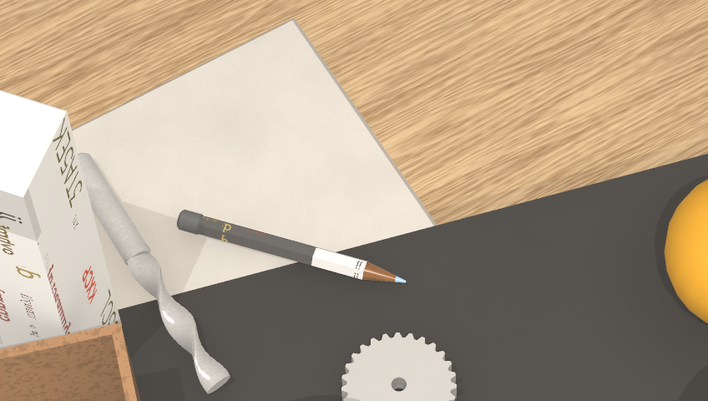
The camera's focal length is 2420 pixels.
Between the pencil at <282, 247> and point <331, 124>, how far is it? Round it.
Answer:
3 inches
What distance is the pencil at <282, 247> from the camera at? Round it.
Answer:
40 inches
Point <82, 149> vs point <72, 255>, which is nearer the lens?
Answer:
point <72, 255>
Estimate the distance that separates point <656, 2> and point <290, 4>. Round it.
Answer:
13 inches
